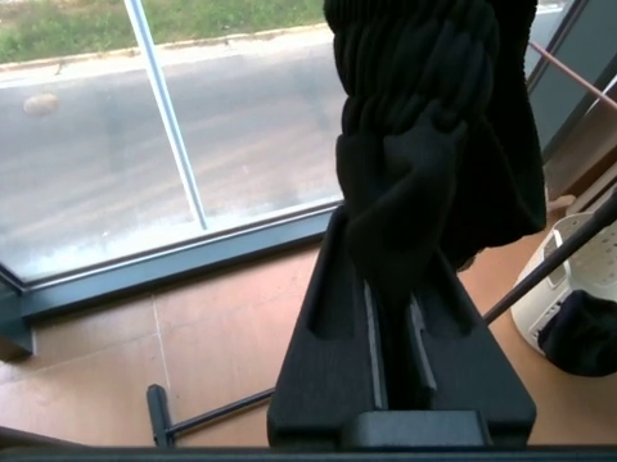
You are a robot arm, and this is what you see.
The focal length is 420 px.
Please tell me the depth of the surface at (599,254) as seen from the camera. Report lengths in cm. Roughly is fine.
114
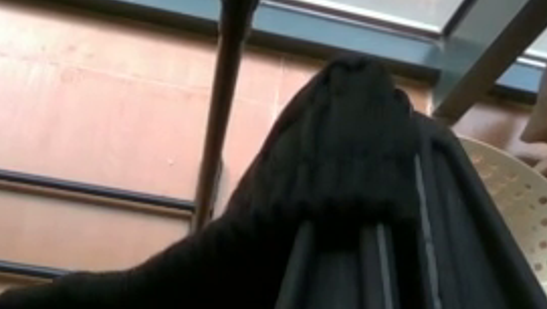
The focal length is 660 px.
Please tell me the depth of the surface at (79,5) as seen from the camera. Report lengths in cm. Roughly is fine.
131
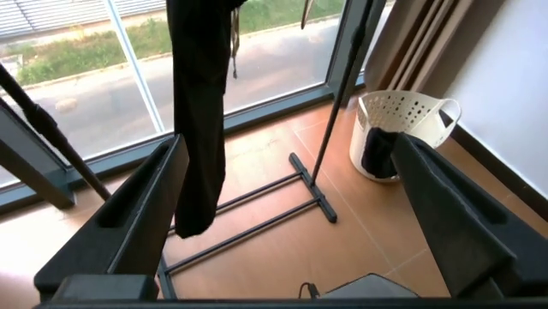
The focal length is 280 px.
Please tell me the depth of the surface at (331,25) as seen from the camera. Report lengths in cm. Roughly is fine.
143
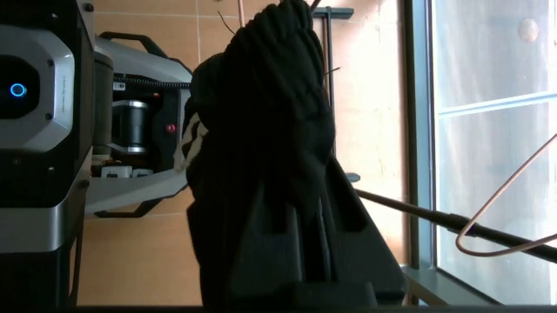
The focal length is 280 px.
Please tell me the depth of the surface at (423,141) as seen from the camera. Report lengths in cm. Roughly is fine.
127
